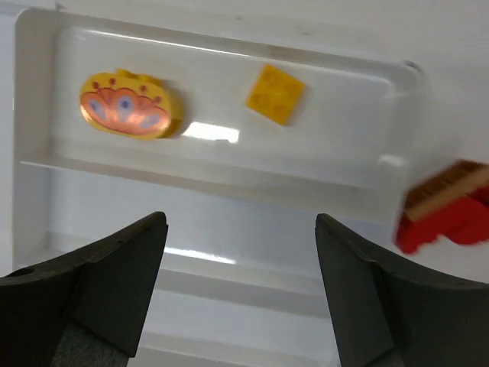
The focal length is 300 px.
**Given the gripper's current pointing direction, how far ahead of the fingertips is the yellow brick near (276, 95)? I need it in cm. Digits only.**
9.5

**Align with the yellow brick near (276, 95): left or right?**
right

